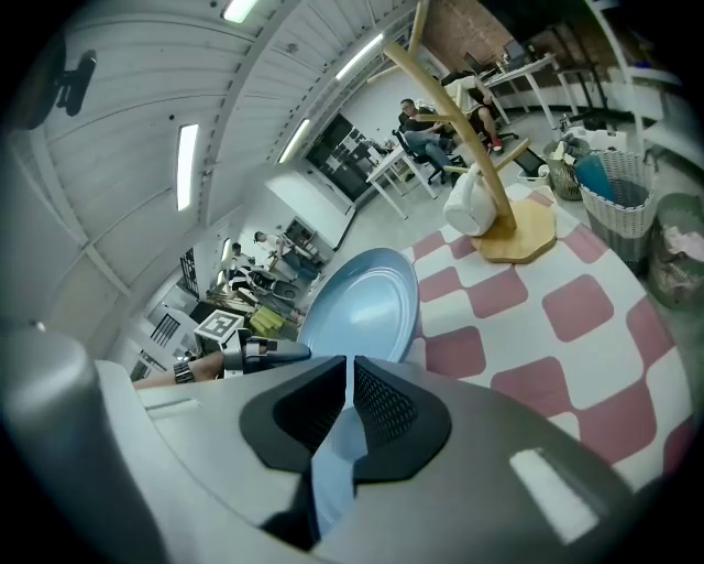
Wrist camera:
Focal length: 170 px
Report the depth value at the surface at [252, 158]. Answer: 2.8 metres.
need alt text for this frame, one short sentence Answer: Fisheye wrist view of a gripper near a plate on a checkered tabletop, with people working in the room behind.
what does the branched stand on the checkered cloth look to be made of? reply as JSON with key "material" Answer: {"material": "wood"}
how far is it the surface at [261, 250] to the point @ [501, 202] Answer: 5.1 metres.
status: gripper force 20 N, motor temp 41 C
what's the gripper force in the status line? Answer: The gripper force is 20 N.
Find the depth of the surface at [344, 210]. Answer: 5.0 metres.
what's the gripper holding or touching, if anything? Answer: the blue plate, by the look of it
